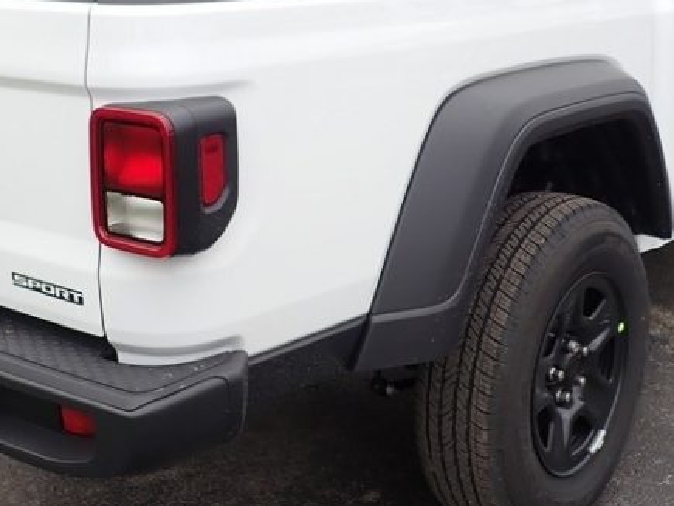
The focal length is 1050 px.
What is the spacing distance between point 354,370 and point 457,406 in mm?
287

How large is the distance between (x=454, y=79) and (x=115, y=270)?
87 centimetres

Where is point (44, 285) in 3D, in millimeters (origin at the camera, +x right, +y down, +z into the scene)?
(-546, 58, 1980)

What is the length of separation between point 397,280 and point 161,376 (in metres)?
0.56

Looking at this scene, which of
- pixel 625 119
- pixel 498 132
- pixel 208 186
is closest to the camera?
pixel 208 186

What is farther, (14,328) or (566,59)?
(566,59)

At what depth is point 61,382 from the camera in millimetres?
1879

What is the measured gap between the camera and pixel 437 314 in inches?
88.0

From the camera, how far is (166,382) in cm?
187

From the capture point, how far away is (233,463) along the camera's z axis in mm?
3143

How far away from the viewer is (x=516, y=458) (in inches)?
96.3

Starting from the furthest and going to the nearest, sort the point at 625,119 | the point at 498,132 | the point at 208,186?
1. the point at 625,119
2. the point at 498,132
3. the point at 208,186

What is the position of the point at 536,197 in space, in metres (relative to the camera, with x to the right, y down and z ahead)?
(0.49, -0.14, 2.60)

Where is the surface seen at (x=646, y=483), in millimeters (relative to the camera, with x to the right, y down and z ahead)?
(852, 628, 2985)

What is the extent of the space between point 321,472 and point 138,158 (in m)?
1.55

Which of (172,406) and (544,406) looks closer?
(172,406)

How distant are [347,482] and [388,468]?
0.14m

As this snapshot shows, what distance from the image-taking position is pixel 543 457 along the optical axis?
2606 mm

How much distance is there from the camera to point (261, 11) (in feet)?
6.05

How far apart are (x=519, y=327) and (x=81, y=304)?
0.99 metres

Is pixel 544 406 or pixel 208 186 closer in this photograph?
pixel 208 186

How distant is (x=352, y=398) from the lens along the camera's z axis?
3.56 meters

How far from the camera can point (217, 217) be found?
71.6 inches
